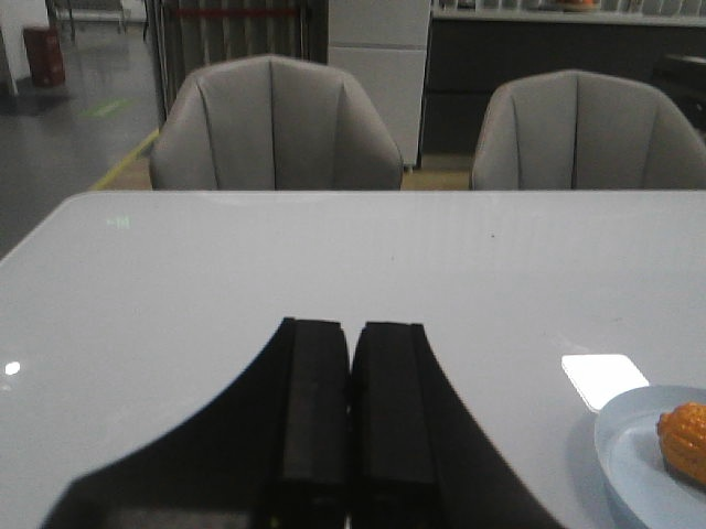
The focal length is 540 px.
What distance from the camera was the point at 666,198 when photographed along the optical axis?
3.000 ft

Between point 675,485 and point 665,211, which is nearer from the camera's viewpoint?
point 675,485

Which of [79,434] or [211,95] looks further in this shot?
[211,95]

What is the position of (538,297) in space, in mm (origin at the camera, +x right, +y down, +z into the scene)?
(207, 64, 609)

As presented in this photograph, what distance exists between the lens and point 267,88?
3.698 ft

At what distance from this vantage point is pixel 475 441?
0.079 m

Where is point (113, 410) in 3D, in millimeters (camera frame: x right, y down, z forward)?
(-190, 135, 430)

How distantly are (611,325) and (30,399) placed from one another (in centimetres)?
54.1

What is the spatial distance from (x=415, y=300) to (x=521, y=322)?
0.369 feet

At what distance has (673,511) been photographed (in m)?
0.354

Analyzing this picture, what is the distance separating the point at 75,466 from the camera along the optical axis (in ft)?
1.245

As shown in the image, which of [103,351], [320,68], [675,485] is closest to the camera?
[675,485]

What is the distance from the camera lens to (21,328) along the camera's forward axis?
531 mm

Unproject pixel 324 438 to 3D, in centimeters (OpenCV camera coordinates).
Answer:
(-0.4, 2.9, 7.9)

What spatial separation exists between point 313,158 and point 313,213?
0.336 meters

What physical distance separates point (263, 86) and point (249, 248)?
1.734 ft

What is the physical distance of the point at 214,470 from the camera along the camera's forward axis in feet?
0.220

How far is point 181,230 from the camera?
75.6 centimetres

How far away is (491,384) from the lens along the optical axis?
470 millimetres

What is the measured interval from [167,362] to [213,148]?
0.669 meters

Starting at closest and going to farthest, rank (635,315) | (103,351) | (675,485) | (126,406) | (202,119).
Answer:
(675,485)
(126,406)
(103,351)
(635,315)
(202,119)

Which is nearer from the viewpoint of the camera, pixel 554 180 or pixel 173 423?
pixel 173 423

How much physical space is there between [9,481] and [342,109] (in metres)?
0.890
